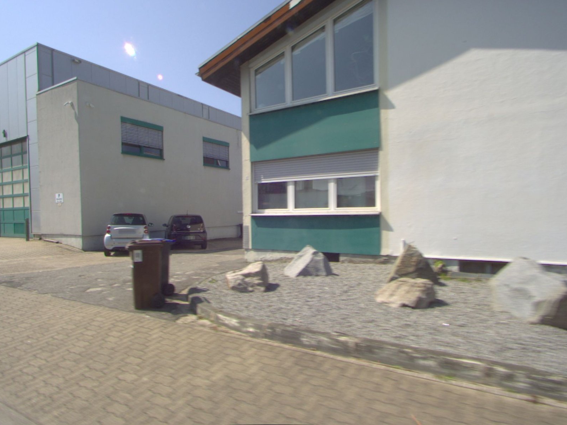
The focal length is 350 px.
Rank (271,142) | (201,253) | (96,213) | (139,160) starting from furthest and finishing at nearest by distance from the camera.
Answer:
(139,160) > (96,213) > (201,253) > (271,142)

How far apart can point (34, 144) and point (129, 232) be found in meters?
8.00

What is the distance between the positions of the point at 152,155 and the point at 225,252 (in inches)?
404

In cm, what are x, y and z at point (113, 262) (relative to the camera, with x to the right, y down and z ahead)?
(-527, 149, 1052)

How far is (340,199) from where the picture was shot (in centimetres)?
866

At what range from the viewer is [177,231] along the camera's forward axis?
14.5 m

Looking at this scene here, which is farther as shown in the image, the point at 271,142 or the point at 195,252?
the point at 195,252

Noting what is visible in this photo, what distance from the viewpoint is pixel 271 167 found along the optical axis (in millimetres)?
9518

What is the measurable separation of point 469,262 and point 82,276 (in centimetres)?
837

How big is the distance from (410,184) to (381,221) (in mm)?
980

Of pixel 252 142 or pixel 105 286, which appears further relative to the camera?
pixel 252 142

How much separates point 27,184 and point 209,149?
942 cm

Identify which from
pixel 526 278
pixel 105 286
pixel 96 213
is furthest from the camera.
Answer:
pixel 96 213

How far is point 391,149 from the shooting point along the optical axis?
25.8 feet

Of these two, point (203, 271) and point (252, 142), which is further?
point (252, 142)

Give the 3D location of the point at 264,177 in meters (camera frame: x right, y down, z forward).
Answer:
(-0.52, -0.92, 9.63)

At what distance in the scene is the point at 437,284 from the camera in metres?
5.47

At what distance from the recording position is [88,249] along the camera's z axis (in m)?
14.2

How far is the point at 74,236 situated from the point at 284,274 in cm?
1144

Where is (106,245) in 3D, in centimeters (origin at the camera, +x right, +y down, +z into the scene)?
(-629, 112, 1208)

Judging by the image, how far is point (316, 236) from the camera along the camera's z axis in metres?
8.75

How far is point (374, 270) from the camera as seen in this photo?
7.34 meters

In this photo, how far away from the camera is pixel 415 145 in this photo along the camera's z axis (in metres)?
7.61
